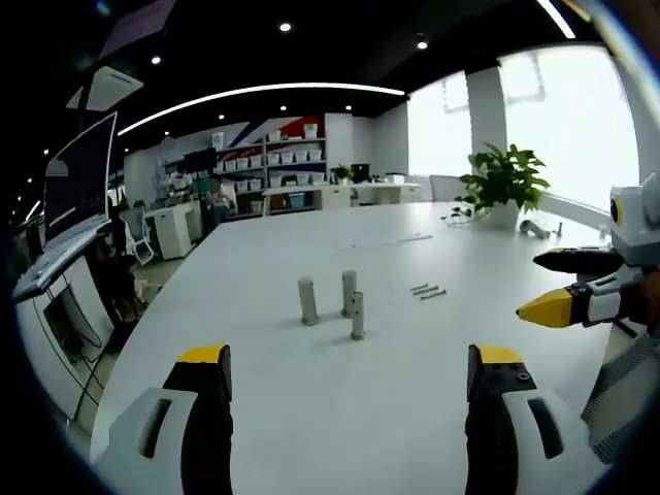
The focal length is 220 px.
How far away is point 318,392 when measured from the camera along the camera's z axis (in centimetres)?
18.1

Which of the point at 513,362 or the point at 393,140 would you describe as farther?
the point at 393,140

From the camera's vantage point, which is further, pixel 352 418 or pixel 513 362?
pixel 352 418

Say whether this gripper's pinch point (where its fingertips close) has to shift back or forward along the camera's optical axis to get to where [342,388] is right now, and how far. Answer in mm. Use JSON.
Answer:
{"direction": "forward", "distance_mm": 70}

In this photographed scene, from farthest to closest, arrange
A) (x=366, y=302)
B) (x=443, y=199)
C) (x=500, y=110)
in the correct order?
(x=500, y=110) > (x=443, y=199) > (x=366, y=302)

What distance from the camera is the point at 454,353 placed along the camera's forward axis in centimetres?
21.3

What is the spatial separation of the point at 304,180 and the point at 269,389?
522.2 cm

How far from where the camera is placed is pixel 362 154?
18.086 ft

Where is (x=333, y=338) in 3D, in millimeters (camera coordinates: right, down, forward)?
(-12, 106, 256)

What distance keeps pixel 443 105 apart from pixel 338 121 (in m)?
2.93

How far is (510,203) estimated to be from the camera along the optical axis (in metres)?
0.67

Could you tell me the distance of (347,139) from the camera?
16.898 ft

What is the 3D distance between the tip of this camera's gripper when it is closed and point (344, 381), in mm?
106

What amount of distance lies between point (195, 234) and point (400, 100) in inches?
200.60

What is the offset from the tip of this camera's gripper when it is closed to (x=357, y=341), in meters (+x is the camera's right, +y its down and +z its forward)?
(0.013, 0.049, 0.134)

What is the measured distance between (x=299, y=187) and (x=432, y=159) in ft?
8.10

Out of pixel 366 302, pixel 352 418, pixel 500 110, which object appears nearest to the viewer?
pixel 352 418

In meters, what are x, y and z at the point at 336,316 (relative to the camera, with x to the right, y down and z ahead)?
(-0.010, 0.090, 0.301)

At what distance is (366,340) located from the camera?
251mm

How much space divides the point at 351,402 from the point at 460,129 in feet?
12.46

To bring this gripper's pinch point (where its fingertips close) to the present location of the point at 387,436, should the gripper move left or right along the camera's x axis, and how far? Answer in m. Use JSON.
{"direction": "right", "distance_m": 0.033}

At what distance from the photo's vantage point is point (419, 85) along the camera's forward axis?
3.25m

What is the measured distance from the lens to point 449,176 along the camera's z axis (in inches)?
63.94

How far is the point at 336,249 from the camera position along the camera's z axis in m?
0.56

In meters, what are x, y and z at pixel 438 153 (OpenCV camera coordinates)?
(1.705, -1.786, 3.368)

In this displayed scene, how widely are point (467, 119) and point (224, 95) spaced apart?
4142 mm
